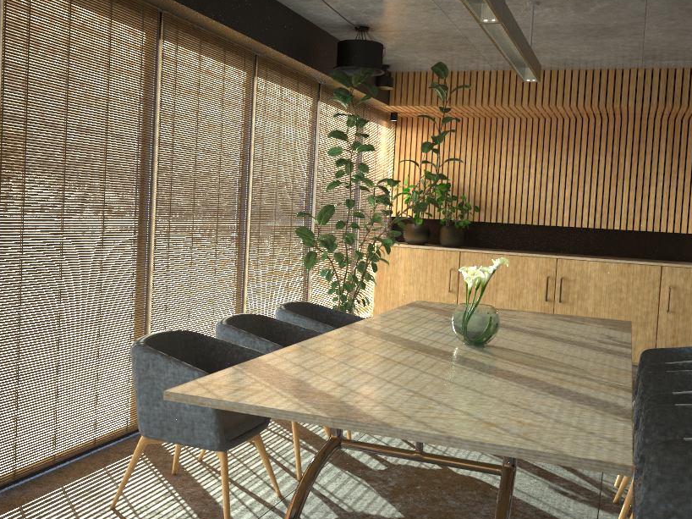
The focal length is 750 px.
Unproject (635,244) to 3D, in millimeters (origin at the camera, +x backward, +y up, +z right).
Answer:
(-9872, 201, 3816)

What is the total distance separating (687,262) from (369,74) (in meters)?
5.15

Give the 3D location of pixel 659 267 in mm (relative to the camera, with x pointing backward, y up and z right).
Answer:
(-9032, -91, 3774)

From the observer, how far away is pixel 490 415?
3.01 meters

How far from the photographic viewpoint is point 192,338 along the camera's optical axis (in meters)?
4.56

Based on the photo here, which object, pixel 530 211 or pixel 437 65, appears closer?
pixel 437 65

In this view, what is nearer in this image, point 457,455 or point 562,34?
point 457,455

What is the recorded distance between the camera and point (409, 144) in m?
10.7

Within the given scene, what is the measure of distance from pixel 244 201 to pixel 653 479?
445 centimetres

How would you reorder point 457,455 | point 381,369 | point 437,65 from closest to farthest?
point 381,369
point 457,455
point 437,65

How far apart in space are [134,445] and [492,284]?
5725mm

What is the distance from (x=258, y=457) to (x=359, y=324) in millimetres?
1130

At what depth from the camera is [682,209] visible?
31.7ft

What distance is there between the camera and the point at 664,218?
954cm

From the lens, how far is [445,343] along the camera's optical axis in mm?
4616

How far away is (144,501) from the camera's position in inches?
169

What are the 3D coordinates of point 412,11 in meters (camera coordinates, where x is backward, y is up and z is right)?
(-6.62, 2.20, 0.59)

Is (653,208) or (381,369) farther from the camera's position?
(653,208)

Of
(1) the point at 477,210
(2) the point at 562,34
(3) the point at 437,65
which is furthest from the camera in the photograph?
(1) the point at 477,210

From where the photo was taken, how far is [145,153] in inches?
209

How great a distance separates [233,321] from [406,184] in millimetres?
5757

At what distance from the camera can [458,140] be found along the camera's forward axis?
10.4 m

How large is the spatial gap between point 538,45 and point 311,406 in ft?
19.1
